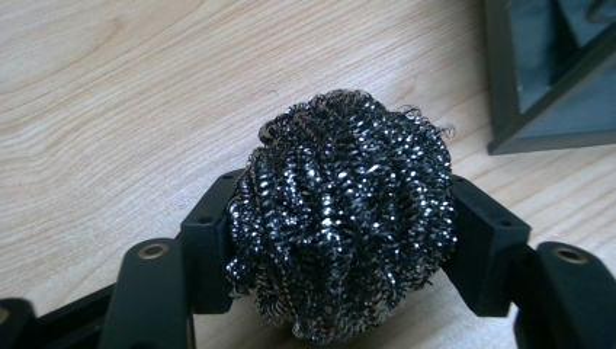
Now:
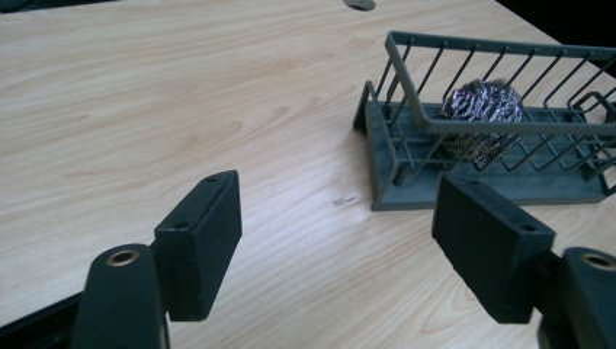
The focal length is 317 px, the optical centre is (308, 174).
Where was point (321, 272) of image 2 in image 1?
hidden
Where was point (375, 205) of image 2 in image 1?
[499, 146]
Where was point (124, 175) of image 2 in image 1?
out of view
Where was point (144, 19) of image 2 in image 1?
out of view
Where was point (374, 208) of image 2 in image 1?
[494, 150]
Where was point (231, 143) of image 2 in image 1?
[189, 28]
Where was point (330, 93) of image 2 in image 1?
out of view
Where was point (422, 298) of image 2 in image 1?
out of view
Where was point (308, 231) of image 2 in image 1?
hidden
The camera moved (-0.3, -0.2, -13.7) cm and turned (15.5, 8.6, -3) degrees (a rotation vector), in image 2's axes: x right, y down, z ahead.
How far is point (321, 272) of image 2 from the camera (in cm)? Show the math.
Same point in image 1: hidden, so can't triangulate
Estimated depth ≈ 22.6 cm
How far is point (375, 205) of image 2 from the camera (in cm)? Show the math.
Same point in image 1: (499, 146)
Lens distortion: small
With the camera's turn undone = (499, 146) rotated by (-15.5, -8.6, 3) degrees = (440, 240)
Shift in x = 440 − 375 = 65 px
Pixels from centre = 440 − 308 = 132 px
Depth = (focal length × move right − pixels from centre × move ahead) / shift = (317 × (-0.3) − 132 × (-13.7)) / 65 = (-95.1 − (-1808.4)) / 65 = 1713.3 / 65 = 26.4 cm
